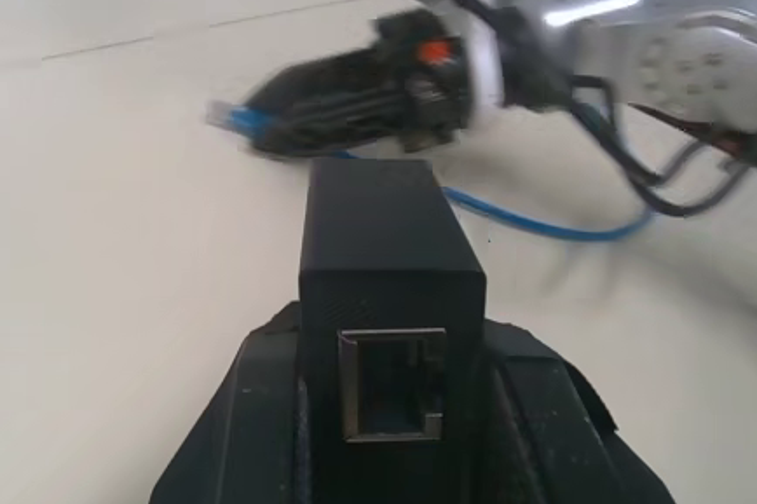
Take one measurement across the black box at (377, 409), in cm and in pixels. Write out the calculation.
True span: about 1.8 cm
Edges: (309, 409), (477, 409)
Apparent span = 477 - 309 = 168 px
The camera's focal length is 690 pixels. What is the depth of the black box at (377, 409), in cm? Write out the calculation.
Depth = focal length * true span / apparent span = 690 * 1.8 / 168 = 7.4 cm
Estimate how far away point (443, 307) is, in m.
0.07
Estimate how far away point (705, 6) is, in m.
0.29
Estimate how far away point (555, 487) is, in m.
0.06
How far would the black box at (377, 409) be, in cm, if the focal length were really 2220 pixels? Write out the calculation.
Depth = focal length * true span / apparent span = 2220 * 1.8 / 168 = 23.8 cm
